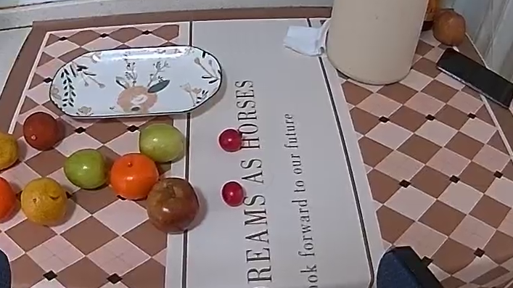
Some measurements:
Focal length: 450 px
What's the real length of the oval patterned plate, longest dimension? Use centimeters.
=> ~28.3 centimetres
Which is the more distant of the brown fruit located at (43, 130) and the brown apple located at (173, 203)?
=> The brown fruit
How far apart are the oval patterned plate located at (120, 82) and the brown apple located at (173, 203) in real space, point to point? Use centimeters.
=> ~28.5 centimetres
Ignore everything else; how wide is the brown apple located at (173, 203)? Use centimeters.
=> ~6.3 centimetres
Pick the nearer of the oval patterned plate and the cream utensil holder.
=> The cream utensil holder
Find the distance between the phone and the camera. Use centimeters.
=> ~72.2 centimetres
